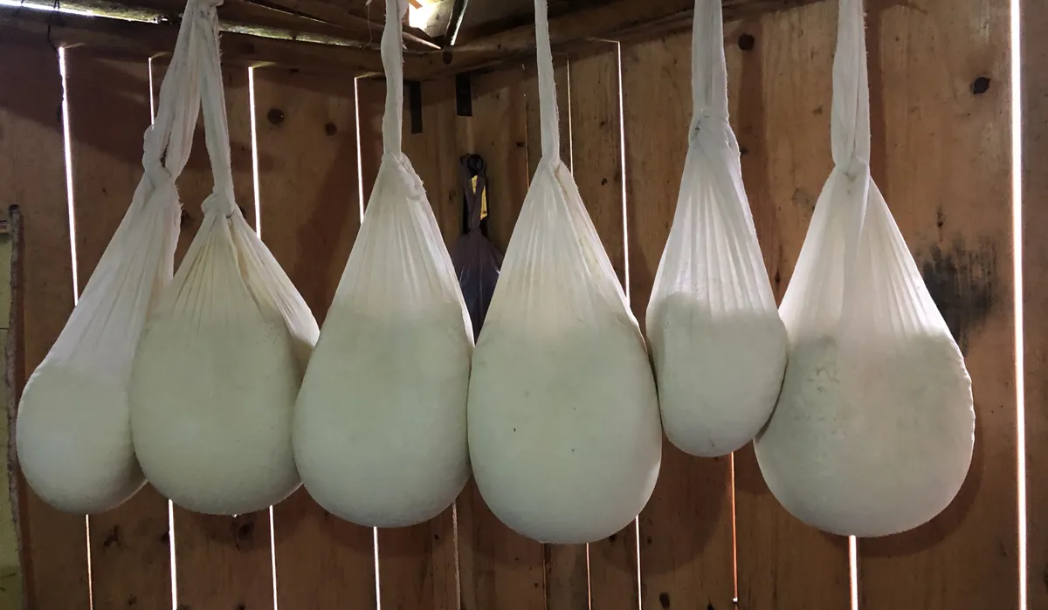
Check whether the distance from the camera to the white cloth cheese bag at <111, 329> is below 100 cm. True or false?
True.
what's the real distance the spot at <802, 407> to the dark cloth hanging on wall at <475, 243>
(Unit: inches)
I get 31 in.
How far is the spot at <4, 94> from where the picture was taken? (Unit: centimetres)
It's about 118 cm away.
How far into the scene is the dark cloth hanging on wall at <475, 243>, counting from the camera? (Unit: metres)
Somewhere near 1.42 m.
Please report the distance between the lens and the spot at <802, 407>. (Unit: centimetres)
Roughly 74 cm.
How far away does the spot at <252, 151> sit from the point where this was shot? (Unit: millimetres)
The depth is 1401 mm.
